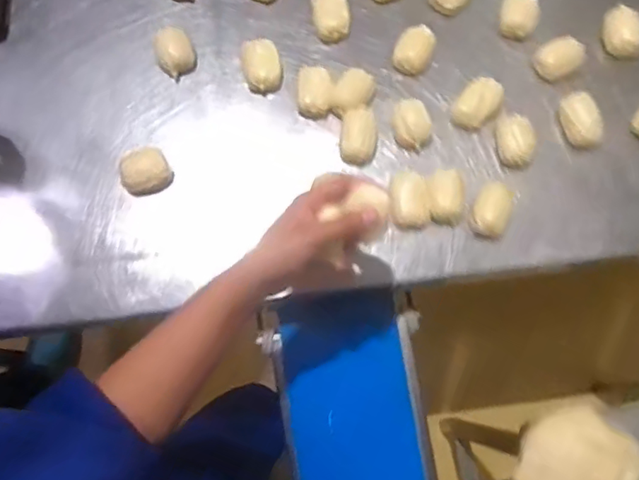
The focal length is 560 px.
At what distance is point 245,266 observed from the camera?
1.519 feet

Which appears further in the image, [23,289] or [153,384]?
[23,289]

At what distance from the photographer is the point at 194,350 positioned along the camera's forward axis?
1.482ft

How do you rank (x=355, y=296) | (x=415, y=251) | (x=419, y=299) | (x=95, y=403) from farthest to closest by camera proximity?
(x=419, y=299) > (x=355, y=296) > (x=415, y=251) > (x=95, y=403)

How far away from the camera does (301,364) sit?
0.71 metres

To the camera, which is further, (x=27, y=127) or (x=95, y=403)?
(x=27, y=127)

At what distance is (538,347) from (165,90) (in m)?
1.19

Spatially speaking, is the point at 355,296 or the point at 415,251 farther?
the point at 355,296

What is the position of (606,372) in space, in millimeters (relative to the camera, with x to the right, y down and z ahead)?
(736, 340, 1447)

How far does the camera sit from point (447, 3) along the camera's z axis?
0.72 metres

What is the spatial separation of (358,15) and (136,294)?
0.44 metres

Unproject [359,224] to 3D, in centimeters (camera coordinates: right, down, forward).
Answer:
(3.4, -1.3, 47.6)

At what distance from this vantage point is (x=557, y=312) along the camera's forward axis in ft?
4.77

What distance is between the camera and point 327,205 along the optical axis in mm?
495

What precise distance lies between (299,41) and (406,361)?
16.79 inches

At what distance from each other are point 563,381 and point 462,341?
27.8 cm

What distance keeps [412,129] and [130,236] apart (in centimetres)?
35.1

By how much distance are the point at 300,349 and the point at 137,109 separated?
35.9 centimetres

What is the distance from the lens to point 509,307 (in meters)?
1.47

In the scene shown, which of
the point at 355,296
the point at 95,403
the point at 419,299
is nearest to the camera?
the point at 95,403

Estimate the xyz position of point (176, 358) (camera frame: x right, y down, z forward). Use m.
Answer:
(-0.113, 0.094, 0.445)

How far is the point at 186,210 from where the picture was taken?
2.205 feet

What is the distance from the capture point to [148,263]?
64.8 centimetres
